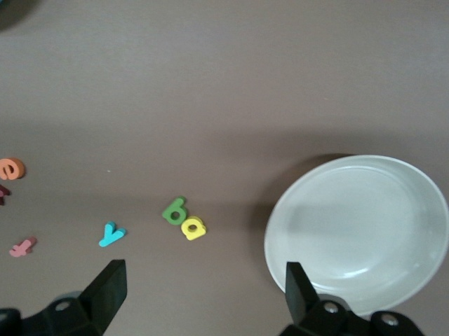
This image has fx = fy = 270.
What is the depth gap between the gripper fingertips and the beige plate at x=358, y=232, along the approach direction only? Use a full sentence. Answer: The beige plate at x=358, y=232 lies ahead of the gripper tips, along the gripper axis, by 146 mm.
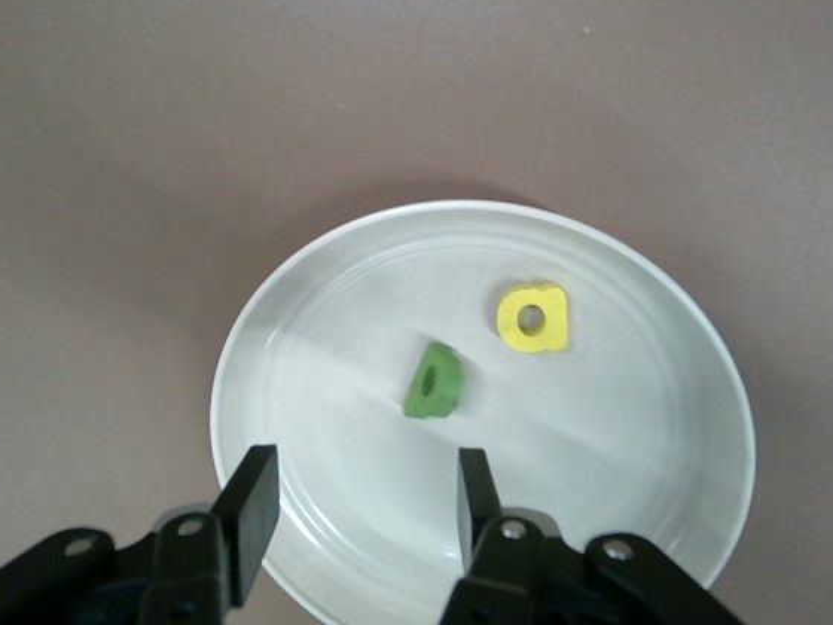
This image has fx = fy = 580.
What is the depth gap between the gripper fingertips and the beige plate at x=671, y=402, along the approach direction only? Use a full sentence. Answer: The beige plate at x=671, y=402 lies ahead of the gripper tips, along the gripper axis, by 45 mm.
